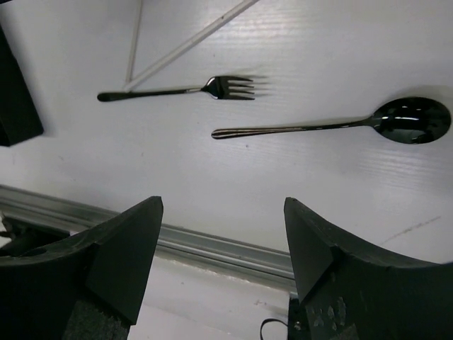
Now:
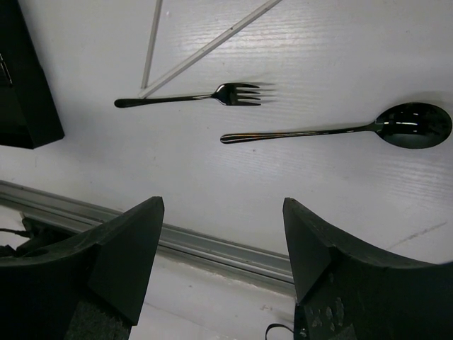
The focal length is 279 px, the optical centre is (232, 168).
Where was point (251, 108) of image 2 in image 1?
[244, 102]
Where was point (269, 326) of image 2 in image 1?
[264, 321]
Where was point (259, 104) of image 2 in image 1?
[252, 98]
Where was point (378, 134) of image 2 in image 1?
[375, 129]
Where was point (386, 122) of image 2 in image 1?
[385, 117]
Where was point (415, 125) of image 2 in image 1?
[415, 120]
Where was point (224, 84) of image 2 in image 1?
[215, 77]
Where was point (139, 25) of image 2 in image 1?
[122, 13]
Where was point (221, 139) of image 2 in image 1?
[213, 135]
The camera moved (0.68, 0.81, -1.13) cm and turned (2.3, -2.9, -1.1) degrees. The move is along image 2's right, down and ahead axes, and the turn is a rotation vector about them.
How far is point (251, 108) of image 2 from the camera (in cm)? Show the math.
Match in image 1: (244, 102)
Lens distortion: small
With the camera's turn undone = (244, 102) rotated by (-2.3, 2.9, 1.1) degrees = (259, 114)
Shift in x = 259 - 251 = 8 px, too small to triangulate
Estimated depth ≈ 28.9 cm
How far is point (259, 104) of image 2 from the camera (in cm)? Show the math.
Match in image 1: (252, 98)
Lens distortion: small
With the camera's turn undone = (252, 98) rotated by (-2.3, 2.9, 1.1) degrees = (267, 110)
Shift in x = 267 - 259 = 8 px, too small to triangulate
Estimated depth ≈ 27.6 cm
